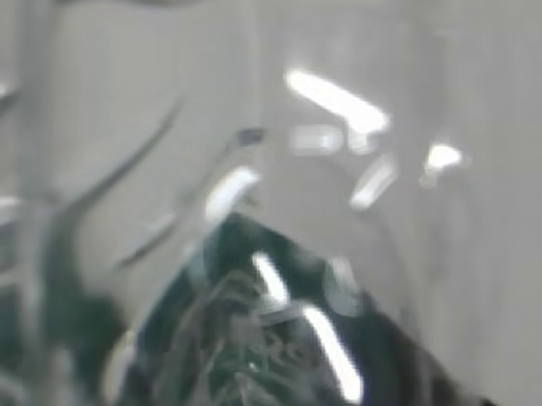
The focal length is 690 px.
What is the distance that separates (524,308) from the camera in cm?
33.0

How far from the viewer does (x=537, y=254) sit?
13.08 inches

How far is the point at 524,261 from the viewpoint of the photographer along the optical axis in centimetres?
33.1

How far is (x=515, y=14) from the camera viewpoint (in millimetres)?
352

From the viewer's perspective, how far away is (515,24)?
13.83 inches

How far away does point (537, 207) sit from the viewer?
0.335 m
